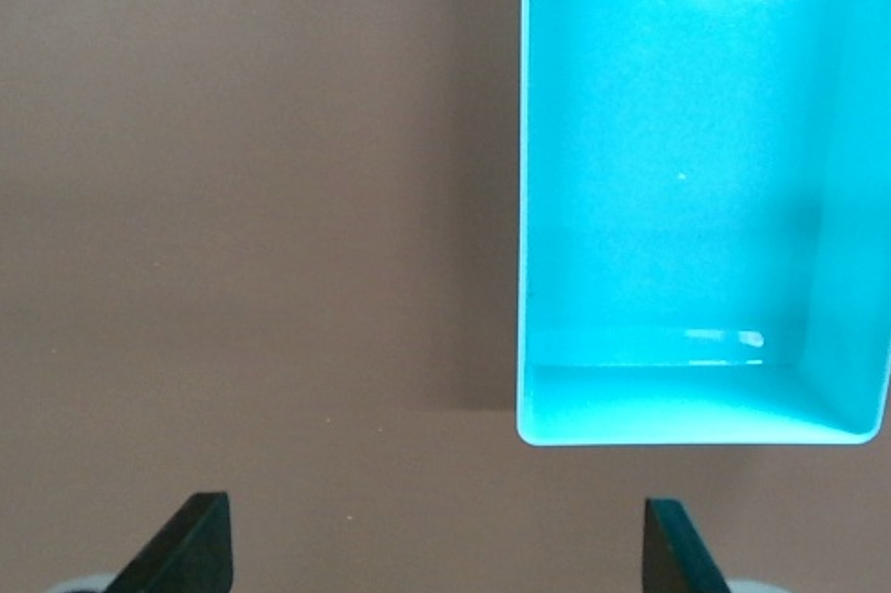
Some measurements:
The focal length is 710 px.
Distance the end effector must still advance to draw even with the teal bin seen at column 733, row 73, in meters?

0.35 m.

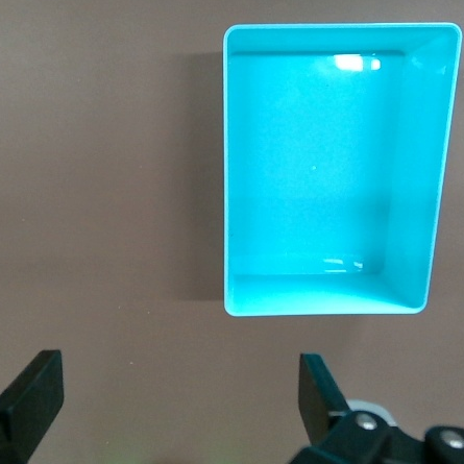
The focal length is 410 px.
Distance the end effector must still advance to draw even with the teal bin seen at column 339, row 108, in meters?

0.38 m.

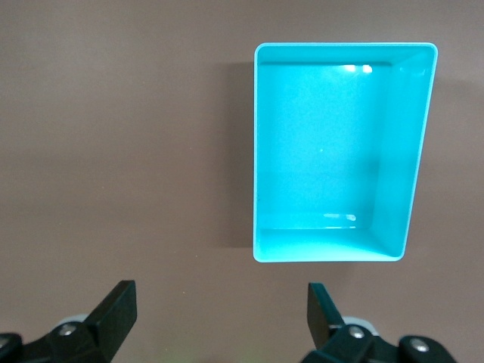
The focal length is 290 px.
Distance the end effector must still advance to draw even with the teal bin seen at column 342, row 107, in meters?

0.36 m.

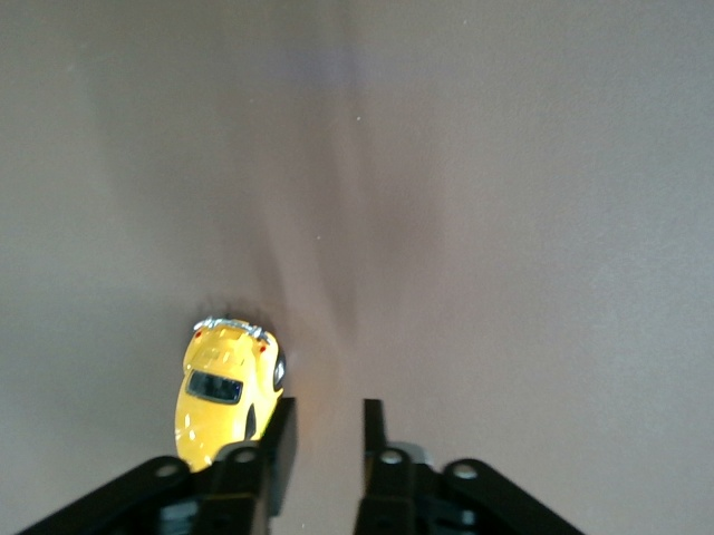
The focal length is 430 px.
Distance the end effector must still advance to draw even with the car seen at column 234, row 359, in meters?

0.03 m.

